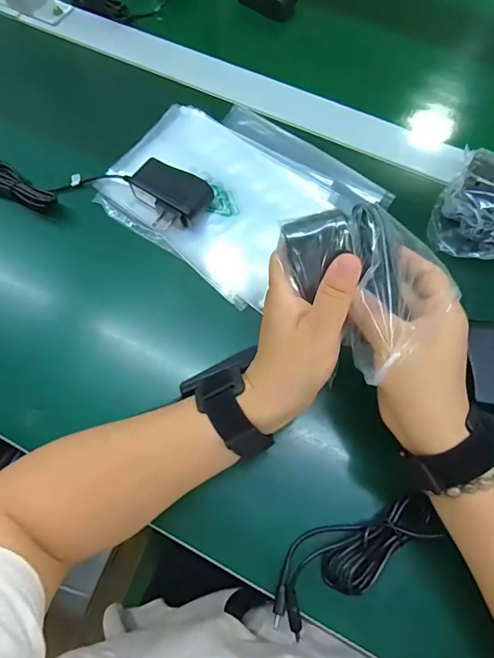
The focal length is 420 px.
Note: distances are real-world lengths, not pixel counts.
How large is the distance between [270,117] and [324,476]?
1.226 feet

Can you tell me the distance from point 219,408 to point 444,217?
290 millimetres

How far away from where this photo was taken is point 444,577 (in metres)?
0.315

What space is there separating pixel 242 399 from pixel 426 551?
0.636 feet

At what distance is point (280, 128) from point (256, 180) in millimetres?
77

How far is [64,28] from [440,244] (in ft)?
1.687

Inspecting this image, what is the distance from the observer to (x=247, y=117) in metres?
0.442

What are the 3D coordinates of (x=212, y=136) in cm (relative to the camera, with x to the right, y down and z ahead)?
(-3.6, -20.7, 43.1)

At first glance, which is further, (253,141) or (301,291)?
(253,141)

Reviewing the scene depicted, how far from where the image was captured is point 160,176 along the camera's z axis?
1.251 ft

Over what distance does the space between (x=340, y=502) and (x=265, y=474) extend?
6.9 cm

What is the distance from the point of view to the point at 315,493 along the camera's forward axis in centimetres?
38.1

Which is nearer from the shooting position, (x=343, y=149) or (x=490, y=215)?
(x=490, y=215)

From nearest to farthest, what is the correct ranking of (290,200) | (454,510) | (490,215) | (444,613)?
(454,510) → (444,613) → (490,215) → (290,200)

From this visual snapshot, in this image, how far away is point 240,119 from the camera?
440 mm

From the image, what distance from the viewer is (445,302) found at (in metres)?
0.252

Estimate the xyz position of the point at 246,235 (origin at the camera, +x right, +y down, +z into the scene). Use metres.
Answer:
(-0.001, -0.094, 0.405)

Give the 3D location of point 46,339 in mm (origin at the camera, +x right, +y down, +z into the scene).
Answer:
(-486, 23, 1016)

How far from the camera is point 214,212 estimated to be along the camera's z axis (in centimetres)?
40.6

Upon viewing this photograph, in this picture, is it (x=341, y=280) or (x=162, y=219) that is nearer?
(x=341, y=280)

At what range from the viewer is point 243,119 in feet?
1.444

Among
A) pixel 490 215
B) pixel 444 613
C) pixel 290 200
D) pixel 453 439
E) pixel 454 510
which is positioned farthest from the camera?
pixel 290 200

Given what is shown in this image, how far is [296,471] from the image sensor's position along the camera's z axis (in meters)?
0.389
